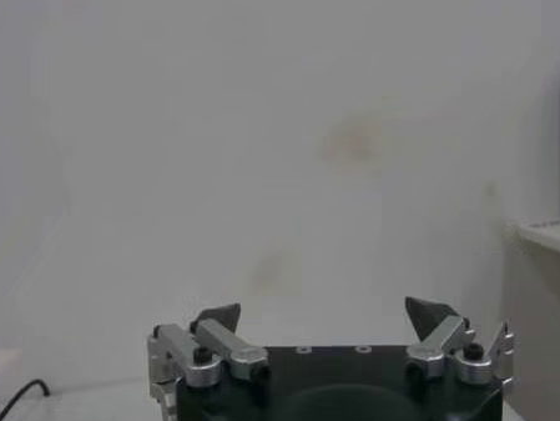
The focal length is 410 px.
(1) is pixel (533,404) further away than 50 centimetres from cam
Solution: Yes.
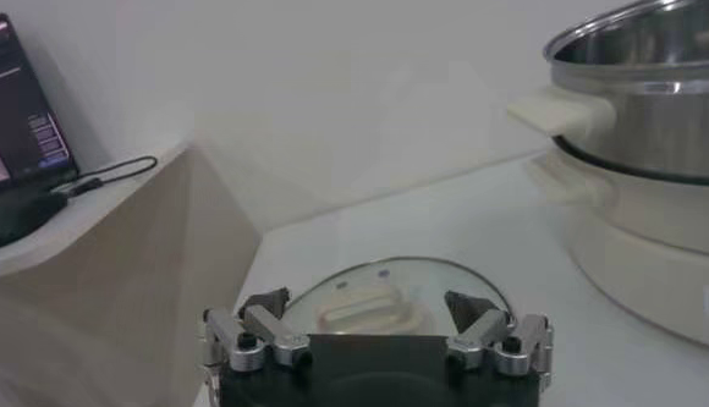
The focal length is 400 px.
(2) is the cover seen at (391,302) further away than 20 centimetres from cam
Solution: Yes.
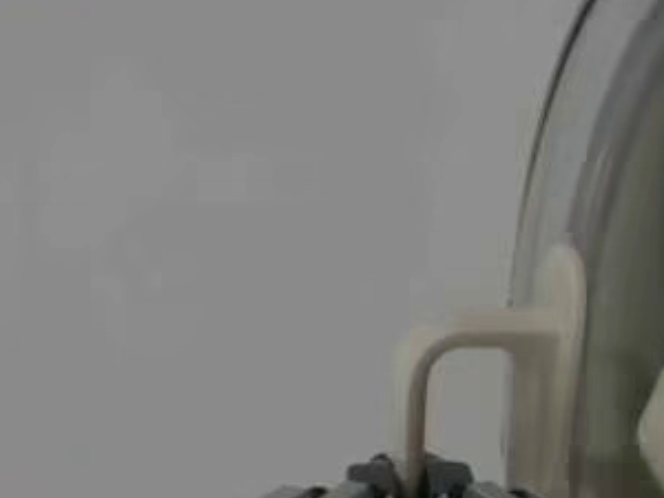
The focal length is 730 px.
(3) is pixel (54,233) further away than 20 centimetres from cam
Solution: Yes.
